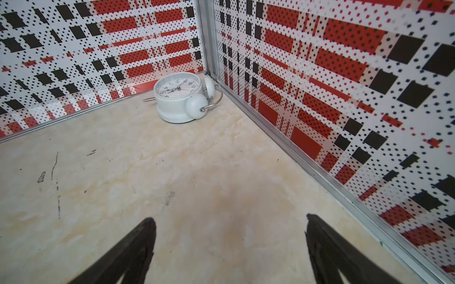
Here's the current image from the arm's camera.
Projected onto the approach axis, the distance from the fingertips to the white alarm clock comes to 25.6 cm.
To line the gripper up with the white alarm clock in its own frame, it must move 1.6 cm up.
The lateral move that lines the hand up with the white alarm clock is 9.6 cm left.
